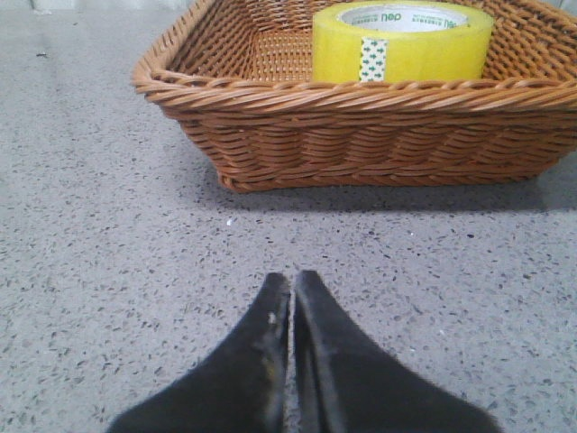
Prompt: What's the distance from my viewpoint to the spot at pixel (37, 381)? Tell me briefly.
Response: 5.9 inches, roughly.

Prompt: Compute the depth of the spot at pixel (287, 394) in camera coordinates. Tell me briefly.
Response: It's about 5.9 inches away.

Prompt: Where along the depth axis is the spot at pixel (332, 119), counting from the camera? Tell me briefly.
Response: 7.3 inches or so.

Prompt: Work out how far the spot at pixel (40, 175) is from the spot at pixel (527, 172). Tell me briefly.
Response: roughly 10.5 inches

